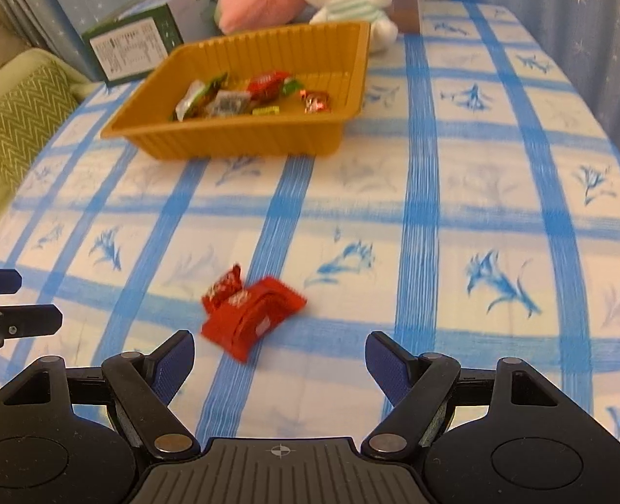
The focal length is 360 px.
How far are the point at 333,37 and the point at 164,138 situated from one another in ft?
0.769

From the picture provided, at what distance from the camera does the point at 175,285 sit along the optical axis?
29.1 cm

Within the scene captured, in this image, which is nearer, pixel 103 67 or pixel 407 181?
pixel 407 181

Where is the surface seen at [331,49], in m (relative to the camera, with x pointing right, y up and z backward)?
(0.030, 0.247, -0.400)

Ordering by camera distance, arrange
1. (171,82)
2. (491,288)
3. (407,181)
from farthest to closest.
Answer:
(171,82) → (407,181) → (491,288)

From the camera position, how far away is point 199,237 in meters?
0.317

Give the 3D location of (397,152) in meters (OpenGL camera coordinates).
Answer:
(0.083, 0.093, -0.329)

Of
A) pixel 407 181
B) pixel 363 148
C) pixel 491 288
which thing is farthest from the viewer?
pixel 363 148

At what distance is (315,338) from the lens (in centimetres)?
24.5

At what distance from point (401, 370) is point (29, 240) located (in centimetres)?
47.1

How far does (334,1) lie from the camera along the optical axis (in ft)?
1.274

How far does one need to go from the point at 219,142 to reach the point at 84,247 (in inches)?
7.27

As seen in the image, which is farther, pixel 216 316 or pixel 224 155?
pixel 224 155

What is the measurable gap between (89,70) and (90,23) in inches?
9.49

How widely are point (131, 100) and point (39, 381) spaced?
1.279 ft

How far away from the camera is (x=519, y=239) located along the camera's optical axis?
25.5 centimetres

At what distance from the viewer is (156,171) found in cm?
38.5

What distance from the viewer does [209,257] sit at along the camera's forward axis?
0.991 feet

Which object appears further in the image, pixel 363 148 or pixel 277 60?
pixel 277 60

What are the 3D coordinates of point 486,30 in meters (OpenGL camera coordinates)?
(0.287, 0.347, -0.454)

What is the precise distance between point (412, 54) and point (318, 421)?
0.446 m

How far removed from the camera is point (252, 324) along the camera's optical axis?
9.35 inches

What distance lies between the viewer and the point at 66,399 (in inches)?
2.36
